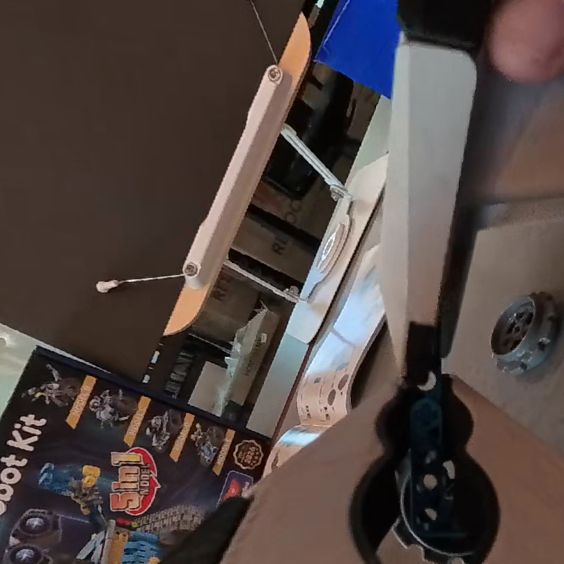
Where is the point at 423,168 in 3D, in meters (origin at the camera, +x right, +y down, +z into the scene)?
(0.028, -0.021, 0.114)

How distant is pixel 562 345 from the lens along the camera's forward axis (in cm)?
22.0

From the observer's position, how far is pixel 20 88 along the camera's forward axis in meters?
0.646

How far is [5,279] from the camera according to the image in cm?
62.7

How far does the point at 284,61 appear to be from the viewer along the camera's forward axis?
1.984 feet

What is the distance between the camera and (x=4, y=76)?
0.651 metres

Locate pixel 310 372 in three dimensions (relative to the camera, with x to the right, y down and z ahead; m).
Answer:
(0.029, 0.083, 0.521)

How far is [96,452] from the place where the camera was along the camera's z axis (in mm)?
544

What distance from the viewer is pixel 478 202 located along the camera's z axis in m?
0.118

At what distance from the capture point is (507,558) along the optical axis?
6.9cm

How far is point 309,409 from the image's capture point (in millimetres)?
491
